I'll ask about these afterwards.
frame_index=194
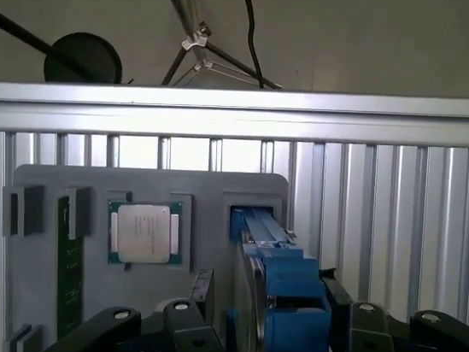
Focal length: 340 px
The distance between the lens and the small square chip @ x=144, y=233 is 23.9 cm.
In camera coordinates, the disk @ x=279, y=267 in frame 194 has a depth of 11.9 cm.
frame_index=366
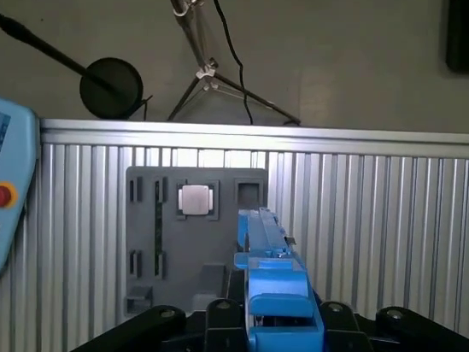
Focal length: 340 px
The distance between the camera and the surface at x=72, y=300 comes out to 49.9 cm.
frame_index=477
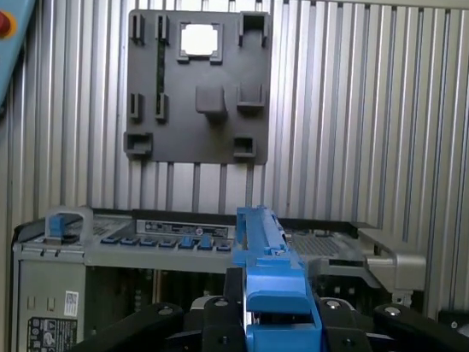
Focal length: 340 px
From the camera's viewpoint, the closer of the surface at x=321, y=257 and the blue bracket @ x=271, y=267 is the blue bracket @ x=271, y=267.
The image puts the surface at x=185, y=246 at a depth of 35.4 cm.
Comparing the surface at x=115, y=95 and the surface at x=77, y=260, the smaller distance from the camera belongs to the surface at x=77, y=260.
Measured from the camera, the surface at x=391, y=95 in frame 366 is 130.4 cm away.
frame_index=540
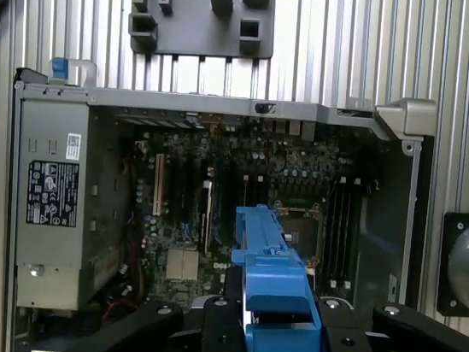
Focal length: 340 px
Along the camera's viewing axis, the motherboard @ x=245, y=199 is 47.6 cm out.
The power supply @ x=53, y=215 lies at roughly 33.8 cm from the camera.
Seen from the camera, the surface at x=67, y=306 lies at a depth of 34.5 cm.
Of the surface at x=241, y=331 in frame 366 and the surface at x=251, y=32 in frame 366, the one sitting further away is the surface at x=251, y=32 in frame 366.
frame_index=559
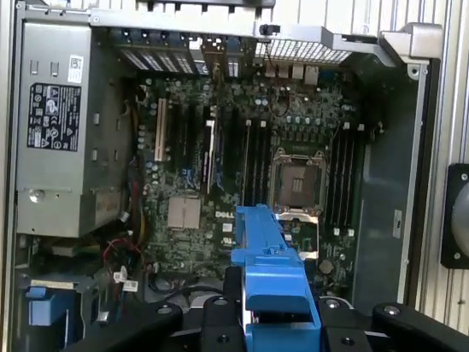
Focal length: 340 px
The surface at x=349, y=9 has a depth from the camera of 49.3 cm.
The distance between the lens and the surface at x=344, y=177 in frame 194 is 26.1 cm.
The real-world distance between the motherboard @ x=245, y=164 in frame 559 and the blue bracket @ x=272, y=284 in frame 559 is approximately 37.7 cm.
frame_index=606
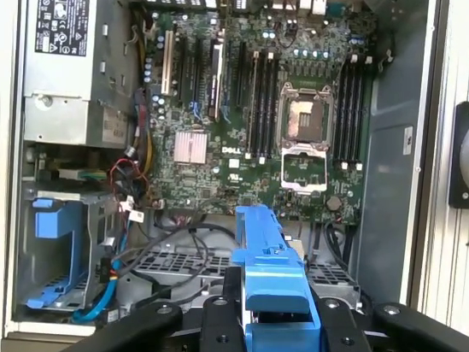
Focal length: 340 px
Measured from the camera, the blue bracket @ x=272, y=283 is 10.6 cm away.
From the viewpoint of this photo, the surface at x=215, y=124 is 48.5 cm away.
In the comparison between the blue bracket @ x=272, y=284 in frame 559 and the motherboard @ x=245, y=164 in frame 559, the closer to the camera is the blue bracket.
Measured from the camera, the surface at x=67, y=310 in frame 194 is 23.8 cm away.
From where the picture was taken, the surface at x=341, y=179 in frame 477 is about 50.0 cm away.
